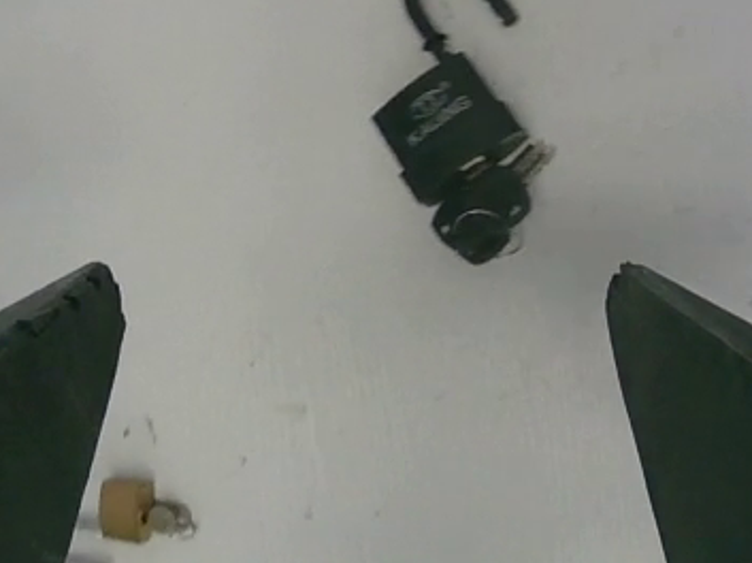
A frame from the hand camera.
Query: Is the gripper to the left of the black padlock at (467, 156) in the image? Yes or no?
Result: Yes
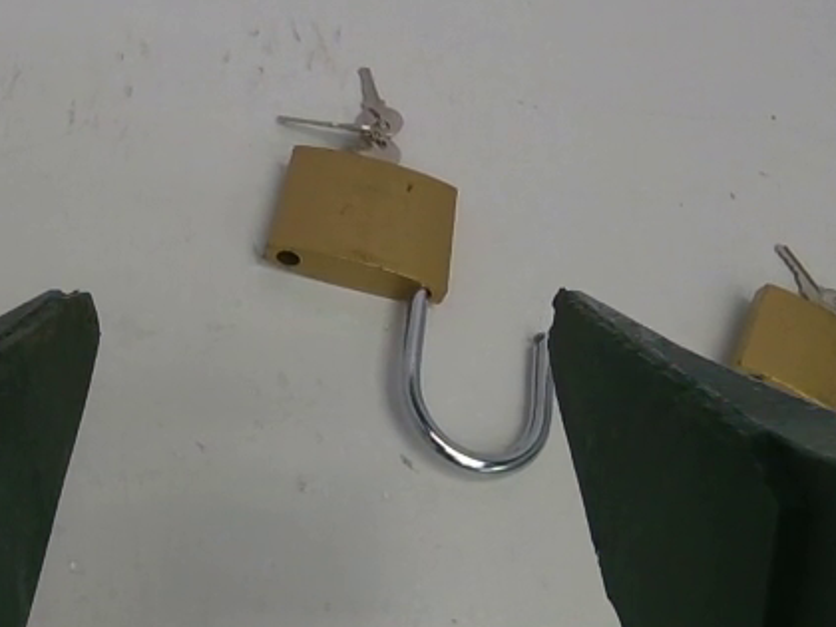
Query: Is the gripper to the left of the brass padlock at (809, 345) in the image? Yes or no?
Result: Yes
